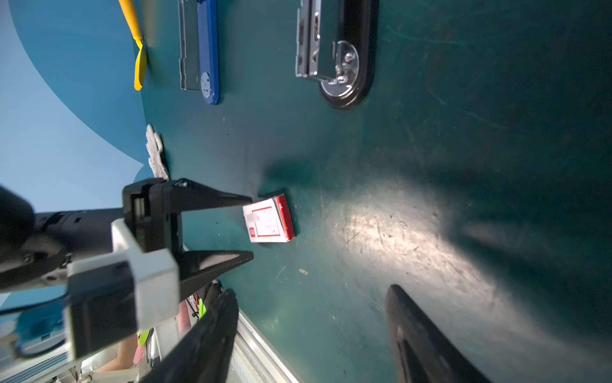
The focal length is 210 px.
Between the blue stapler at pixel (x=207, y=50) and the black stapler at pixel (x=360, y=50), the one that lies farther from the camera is the blue stapler.
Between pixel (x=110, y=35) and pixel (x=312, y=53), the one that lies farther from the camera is pixel (x=110, y=35).
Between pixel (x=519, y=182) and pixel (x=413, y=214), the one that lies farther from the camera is pixel (x=413, y=214).
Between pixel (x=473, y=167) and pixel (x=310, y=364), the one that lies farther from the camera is pixel (x=310, y=364).
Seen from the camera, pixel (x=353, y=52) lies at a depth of 121 mm.
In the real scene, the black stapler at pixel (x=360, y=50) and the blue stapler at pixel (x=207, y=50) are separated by 199 mm, point to point.
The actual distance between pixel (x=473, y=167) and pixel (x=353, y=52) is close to 82 mm.
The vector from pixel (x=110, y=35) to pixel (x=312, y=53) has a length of 757 mm.
